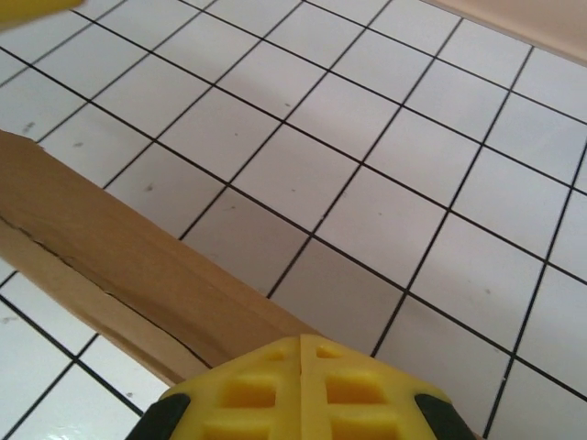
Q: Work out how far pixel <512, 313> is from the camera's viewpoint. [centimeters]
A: Roughly 31.7cm.
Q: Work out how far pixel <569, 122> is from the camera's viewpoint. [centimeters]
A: Roughly 41.8cm.
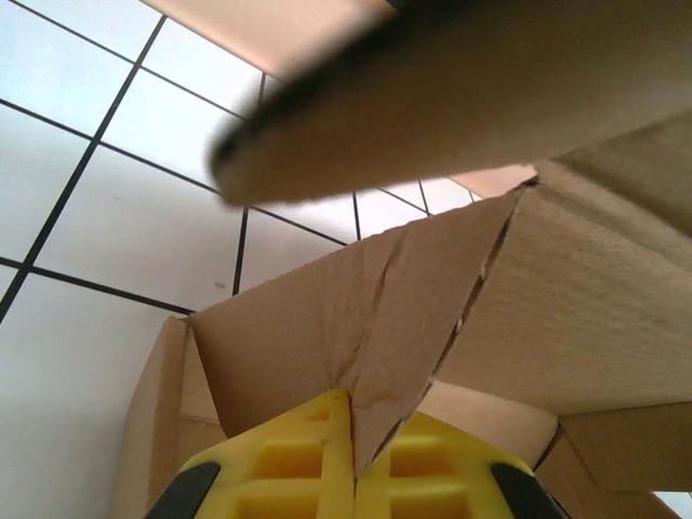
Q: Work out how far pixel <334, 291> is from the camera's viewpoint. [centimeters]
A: Roughly 11.7cm.
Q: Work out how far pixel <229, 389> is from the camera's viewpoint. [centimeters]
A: Roughly 16.7cm.
